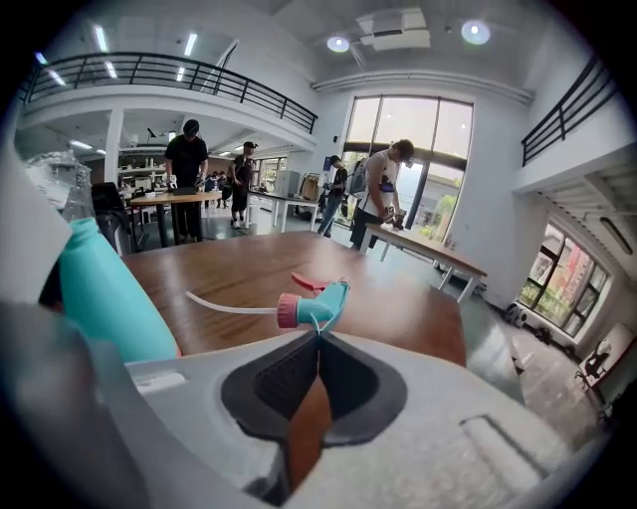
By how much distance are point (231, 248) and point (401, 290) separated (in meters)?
0.43

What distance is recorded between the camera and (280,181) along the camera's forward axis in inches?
167.14

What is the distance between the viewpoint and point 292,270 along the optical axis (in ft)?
1.04

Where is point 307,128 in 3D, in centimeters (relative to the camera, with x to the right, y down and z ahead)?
(-37.8, -382.4, 373.6)

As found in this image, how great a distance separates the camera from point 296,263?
1.145 ft

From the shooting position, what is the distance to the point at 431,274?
2.53 metres

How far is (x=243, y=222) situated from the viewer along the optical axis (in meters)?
2.77

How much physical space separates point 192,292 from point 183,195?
62.12 inches

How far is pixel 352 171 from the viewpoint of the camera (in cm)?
144.1

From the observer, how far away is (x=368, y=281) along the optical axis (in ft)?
1.12

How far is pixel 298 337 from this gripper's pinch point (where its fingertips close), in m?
0.01

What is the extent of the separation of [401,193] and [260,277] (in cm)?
400.9

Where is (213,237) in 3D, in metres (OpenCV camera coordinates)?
(-1.675, -0.291, 2.084)

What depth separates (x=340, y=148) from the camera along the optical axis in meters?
3.61

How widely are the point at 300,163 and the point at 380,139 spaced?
2.53 m

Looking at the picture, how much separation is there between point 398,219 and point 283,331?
144.7 cm

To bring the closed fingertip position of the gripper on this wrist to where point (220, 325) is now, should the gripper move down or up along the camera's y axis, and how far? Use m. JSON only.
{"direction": "down", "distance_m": 0.037}

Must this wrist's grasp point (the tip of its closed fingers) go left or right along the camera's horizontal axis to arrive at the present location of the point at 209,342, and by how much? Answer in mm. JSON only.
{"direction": "left", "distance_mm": 122}

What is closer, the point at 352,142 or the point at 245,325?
the point at 245,325

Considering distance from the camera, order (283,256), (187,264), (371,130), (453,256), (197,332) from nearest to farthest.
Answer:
1. (197,332)
2. (187,264)
3. (283,256)
4. (453,256)
5. (371,130)

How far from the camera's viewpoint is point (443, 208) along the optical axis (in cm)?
275.4

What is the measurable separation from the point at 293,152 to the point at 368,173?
4478 mm

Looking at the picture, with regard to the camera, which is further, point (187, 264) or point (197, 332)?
point (187, 264)

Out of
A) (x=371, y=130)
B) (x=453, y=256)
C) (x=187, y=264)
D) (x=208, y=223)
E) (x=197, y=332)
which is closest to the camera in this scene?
(x=197, y=332)

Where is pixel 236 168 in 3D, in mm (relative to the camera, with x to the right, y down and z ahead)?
(-1448, -1518, 2213)

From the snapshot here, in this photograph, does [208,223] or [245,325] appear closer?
[245,325]

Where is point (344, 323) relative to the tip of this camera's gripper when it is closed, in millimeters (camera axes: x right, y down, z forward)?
(45, 50, 108)
